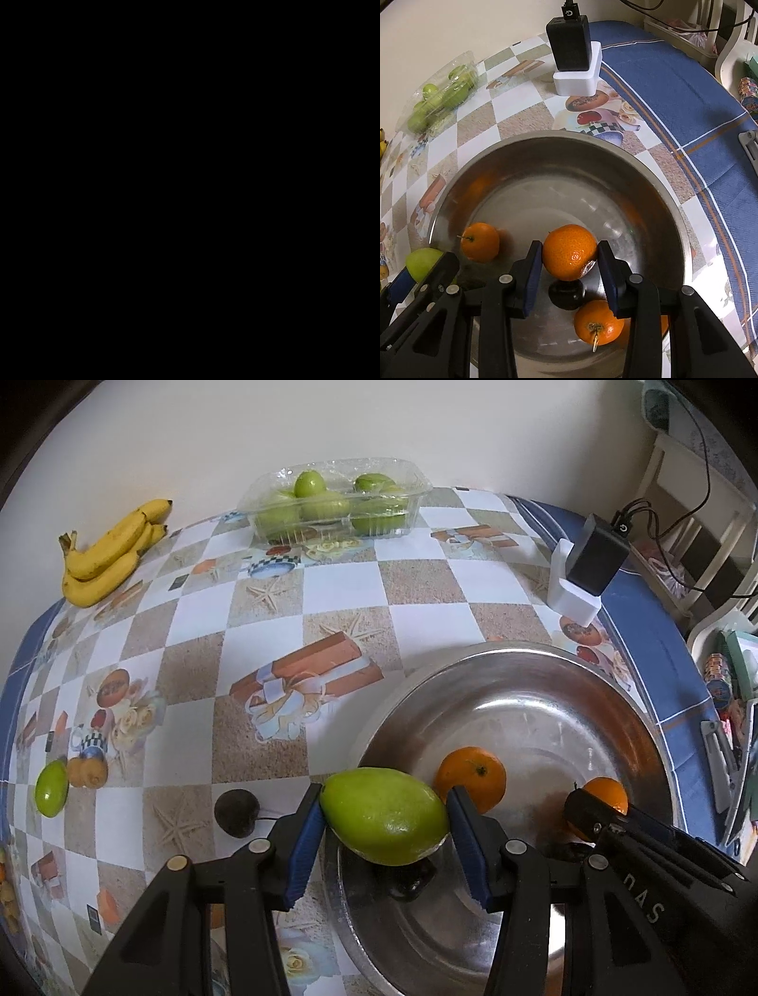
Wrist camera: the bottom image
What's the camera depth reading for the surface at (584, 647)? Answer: about 209 millimetres
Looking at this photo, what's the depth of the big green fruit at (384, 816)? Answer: about 95 millimetres
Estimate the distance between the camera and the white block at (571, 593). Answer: about 202 millimetres
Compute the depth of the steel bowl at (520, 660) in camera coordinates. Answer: about 166 millimetres
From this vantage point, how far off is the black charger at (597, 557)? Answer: about 166 millimetres
